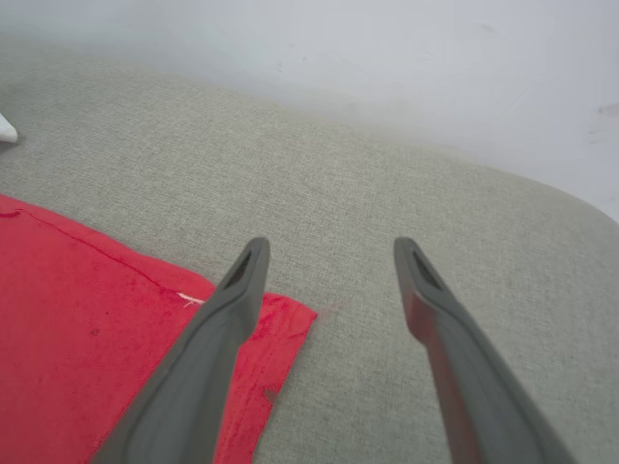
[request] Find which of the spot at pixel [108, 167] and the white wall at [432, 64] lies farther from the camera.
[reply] That's the white wall at [432, 64].
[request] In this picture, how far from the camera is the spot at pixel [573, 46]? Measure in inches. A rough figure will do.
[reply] Roughly 14 inches from the viewpoint.
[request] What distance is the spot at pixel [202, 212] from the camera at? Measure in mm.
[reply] I'd estimate 247 millimetres.
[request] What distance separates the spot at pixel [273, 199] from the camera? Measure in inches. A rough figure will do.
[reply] I'd estimate 10 inches.
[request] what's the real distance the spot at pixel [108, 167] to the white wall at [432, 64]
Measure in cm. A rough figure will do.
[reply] Straight line: 41 centimetres.
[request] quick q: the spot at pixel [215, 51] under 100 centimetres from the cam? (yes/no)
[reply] Yes
